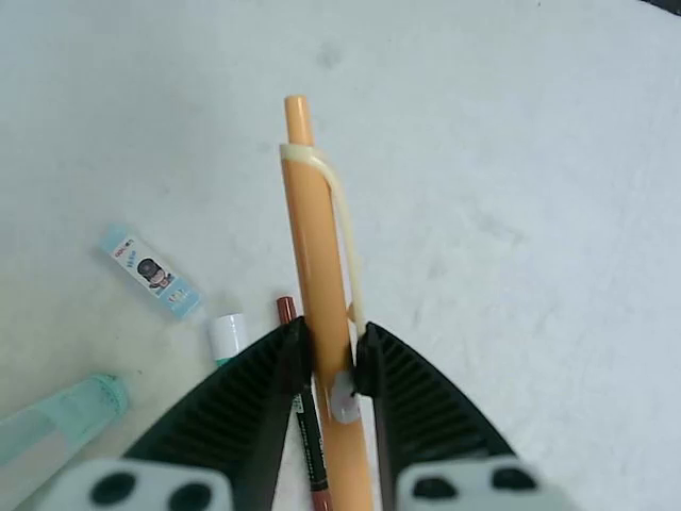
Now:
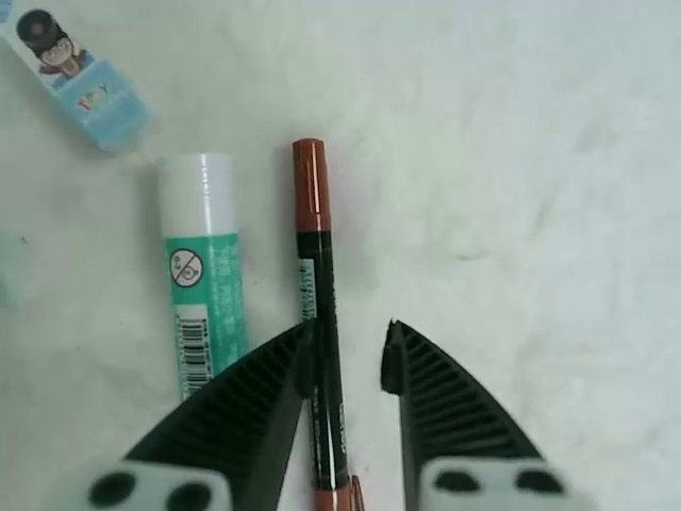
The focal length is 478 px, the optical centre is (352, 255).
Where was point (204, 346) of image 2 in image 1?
hidden
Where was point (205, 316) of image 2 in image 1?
hidden
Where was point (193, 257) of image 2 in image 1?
hidden
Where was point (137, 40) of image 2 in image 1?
[192, 260]
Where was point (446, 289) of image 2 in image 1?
hidden
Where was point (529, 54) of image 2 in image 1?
[394, 233]
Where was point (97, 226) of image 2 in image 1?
[178, 358]
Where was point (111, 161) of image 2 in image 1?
[183, 322]
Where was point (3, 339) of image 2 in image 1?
[131, 428]
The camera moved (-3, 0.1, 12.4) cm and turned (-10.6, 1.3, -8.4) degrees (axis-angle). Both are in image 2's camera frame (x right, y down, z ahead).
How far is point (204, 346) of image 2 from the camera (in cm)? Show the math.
Match in image 1: hidden, so can't triangulate
Depth by eye ≈ 12.9 cm
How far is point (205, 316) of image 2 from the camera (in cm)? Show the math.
Match in image 1: hidden, so can't triangulate
Depth by eye ≈ 12.7 cm
